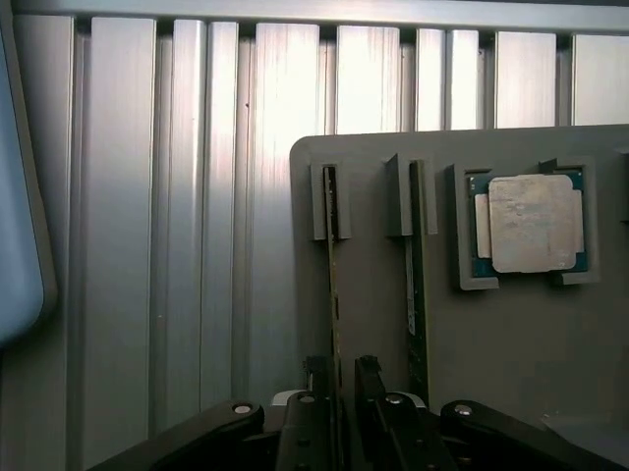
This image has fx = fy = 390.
Taking depth into account, what's the distance between the holder at 369,295 and the CPU at 535,223?

~80 millimetres.

distance camera the CPU at 535,223

~170 millimetres.

Tell me how far into the scene the holder at 369,295 sits, measured from the camera.

~182 millimetres.

What distance separates the spot at 238,278 from the camera?

~188 millimetres.

The spot at 247,45 or the spot at 21,105: which one is farther away from the camera?

The spot at 247,45.

